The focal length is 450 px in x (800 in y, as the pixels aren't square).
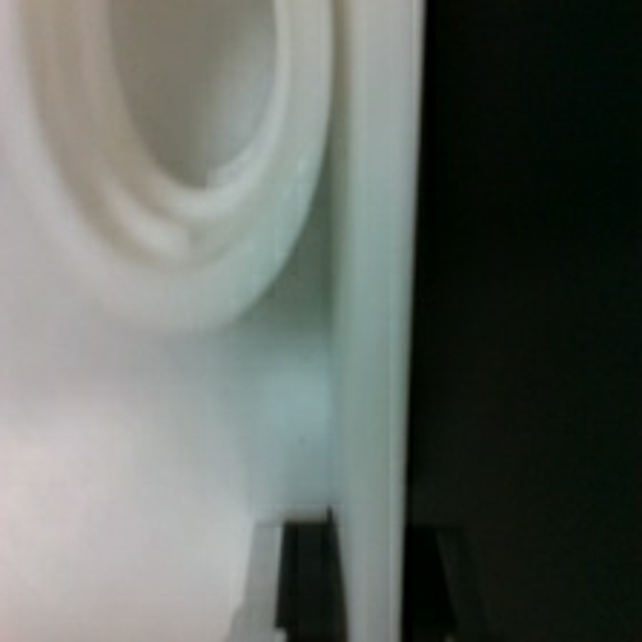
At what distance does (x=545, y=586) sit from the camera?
0.10 m
